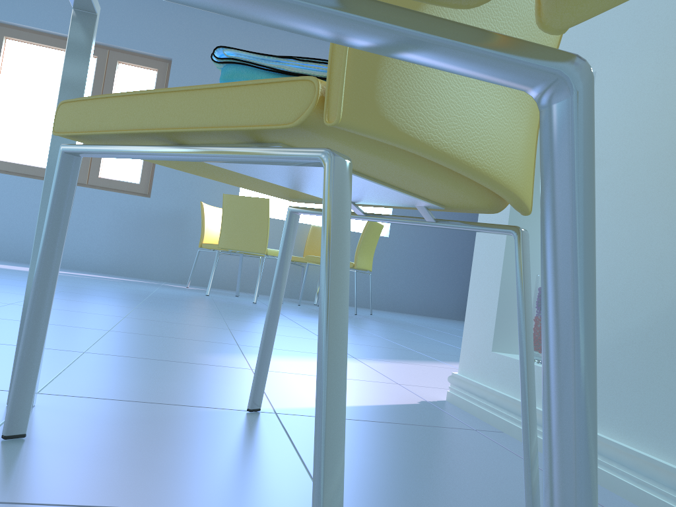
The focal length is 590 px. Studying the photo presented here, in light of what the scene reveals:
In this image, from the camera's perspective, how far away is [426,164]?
525 mm

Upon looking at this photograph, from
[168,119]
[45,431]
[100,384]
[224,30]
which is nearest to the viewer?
[168,119]

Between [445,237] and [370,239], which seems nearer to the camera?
[370,239]

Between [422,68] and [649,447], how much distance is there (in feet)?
1.90

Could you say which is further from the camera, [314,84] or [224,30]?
[224,30]

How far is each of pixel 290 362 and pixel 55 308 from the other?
941 mm

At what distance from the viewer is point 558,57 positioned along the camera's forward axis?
203mm

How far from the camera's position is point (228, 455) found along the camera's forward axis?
70 cm

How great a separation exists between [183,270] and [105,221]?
78 cm

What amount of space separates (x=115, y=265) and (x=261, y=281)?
127cm

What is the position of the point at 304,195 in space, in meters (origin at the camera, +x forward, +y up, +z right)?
(0.83, 0.08, -0.05)

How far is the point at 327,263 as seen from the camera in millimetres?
391

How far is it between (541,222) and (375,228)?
13.5ft

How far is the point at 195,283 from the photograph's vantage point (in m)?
5.24

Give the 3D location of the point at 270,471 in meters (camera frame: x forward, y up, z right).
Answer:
(0.66, -0.25, -0.08)

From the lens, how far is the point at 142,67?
521cm

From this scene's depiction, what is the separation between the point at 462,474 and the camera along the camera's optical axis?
0.75 metres

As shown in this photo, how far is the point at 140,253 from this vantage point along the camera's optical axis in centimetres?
513

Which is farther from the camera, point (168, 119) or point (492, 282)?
point (492, 282)

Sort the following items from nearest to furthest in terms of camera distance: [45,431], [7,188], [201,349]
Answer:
[45,431] → [201,349] → [7,188]

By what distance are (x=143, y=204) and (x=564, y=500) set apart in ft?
17.3

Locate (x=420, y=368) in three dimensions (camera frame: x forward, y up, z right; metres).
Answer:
(1.75, -0.34, 0.25)

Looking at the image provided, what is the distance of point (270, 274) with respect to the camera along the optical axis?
17.7ft
